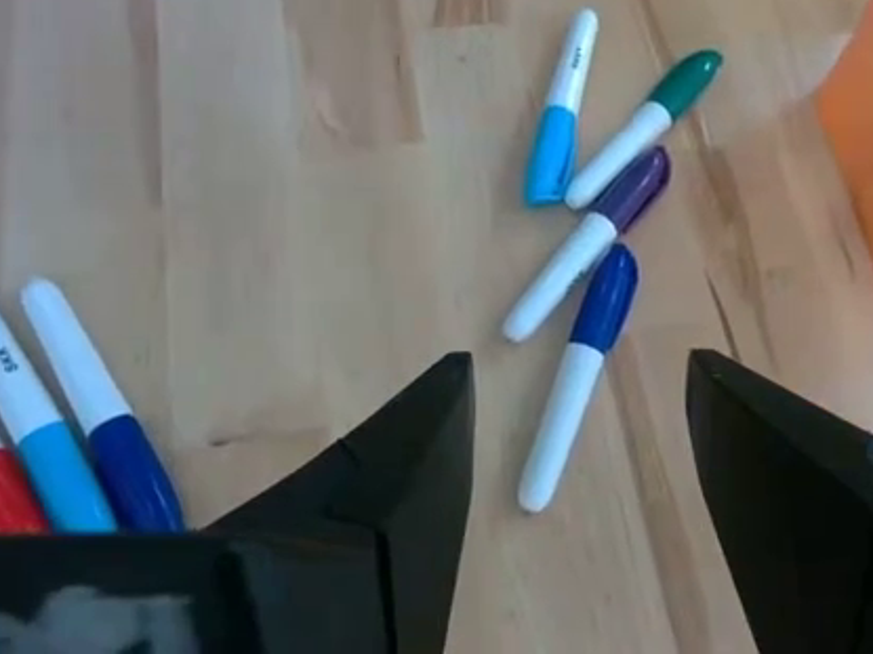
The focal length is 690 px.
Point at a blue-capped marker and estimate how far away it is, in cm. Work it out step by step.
Location: (604, 310)
Endpoints: (528, 509), (628, 248)
Apparent span = sqrt((628 - 528)^2 + (509 - 248)^2) = 280 px
True span: about 8.7 cm
Distance from the camera = focal length * true span / apparent span = 690 * 8.7 / 280 = 21.4 cm
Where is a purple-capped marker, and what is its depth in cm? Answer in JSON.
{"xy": [638, 188], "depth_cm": 23.6}
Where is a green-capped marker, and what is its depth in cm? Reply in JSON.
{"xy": [680, 89], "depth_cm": 25.5}
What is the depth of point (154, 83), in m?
0.234
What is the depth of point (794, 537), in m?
0.075
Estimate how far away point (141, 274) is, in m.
0.210
